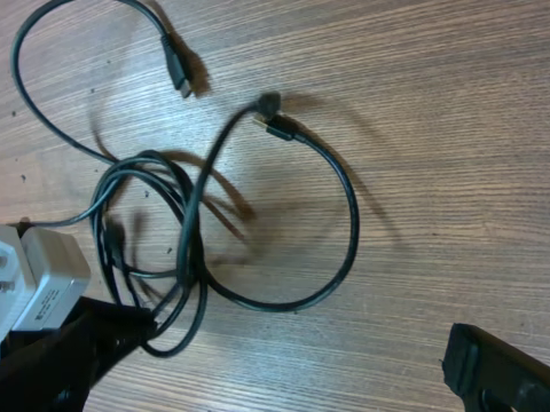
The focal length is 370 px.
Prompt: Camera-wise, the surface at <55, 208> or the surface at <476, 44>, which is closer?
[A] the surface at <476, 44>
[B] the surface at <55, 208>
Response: [A]

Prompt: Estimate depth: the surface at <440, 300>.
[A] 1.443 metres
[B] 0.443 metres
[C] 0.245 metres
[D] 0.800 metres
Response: [C]

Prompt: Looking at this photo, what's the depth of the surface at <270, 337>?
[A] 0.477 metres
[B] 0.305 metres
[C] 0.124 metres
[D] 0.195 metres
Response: [B]

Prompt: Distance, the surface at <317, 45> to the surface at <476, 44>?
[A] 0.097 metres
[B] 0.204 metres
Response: [A]

